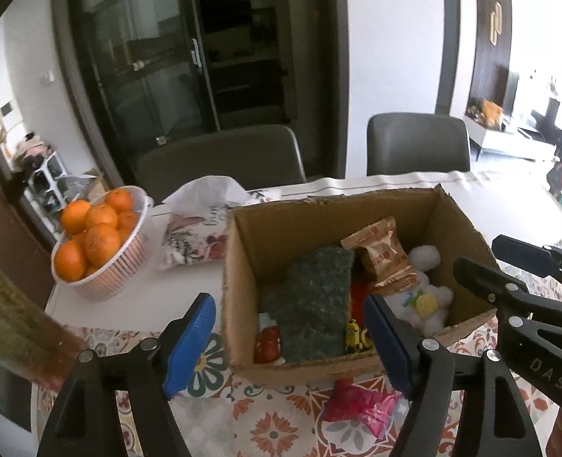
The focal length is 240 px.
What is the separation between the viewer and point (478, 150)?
1.784 m

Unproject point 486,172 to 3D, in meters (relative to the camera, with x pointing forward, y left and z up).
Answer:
(0.491, -0.590, 0.166)

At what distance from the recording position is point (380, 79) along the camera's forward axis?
1032 millimetres

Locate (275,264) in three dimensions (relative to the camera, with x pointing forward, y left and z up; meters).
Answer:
(0.290, 0.007, -0.044)

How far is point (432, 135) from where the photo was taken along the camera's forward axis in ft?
1.708

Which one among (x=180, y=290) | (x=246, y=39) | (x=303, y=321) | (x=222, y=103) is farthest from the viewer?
(x=222, y=103)

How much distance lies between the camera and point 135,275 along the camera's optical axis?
370 millimetres

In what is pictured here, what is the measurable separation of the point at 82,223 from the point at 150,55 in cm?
112.5

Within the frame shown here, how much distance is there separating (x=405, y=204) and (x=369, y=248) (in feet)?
0.208

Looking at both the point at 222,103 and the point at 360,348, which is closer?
the point at 360,348

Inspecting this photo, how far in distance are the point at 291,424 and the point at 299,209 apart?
9.41 inches

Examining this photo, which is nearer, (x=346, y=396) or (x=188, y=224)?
(x=346, y=396)

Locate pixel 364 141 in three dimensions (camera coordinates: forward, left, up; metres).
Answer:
(1.312, -0.492, 0.519)

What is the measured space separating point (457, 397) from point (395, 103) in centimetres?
140.0

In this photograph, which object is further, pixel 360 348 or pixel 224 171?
pixel 224 171

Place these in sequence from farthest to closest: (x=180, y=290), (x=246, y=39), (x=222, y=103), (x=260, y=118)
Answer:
(x=260, y=118) > (x=222, y=103) > (x=246, y=39) > (x=180, y=290)

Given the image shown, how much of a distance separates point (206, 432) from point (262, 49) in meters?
1.599

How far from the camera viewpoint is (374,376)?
0.761 ft

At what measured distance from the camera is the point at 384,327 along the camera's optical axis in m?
0.086

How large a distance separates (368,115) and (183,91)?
1040 millimetres

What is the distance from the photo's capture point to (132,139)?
124.1cm

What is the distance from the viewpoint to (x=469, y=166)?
0.549 meters

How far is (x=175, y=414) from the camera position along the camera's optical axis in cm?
21.3
